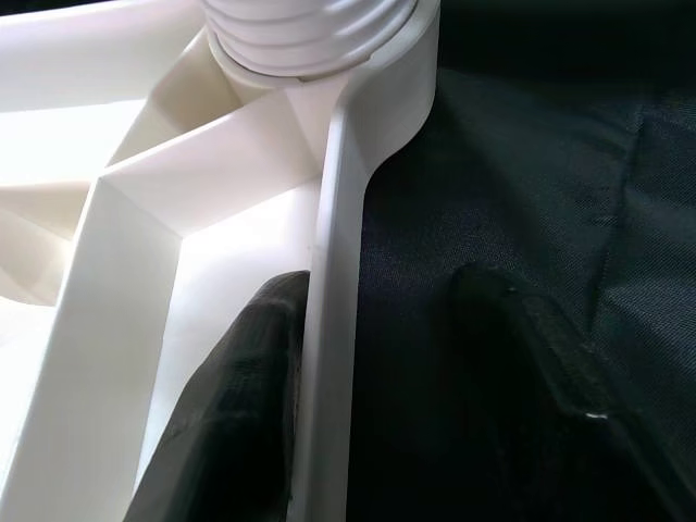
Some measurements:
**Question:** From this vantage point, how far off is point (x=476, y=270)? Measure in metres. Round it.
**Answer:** It's roughly 0.10 m from the lens.

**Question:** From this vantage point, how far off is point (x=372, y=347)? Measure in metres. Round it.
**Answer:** It's roughly 0.10 m from the lens.

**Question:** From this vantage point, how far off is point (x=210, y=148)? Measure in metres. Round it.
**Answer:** It's roughly 0.10 m from the lens.

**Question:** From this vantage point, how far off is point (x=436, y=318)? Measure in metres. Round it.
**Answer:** It's roughly 0.10 m from the lens.

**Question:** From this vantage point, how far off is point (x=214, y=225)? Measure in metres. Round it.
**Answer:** It's roughly 0.13 m from the lens.

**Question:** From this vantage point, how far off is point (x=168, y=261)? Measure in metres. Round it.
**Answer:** It's roughly 0.12 m from the lens.

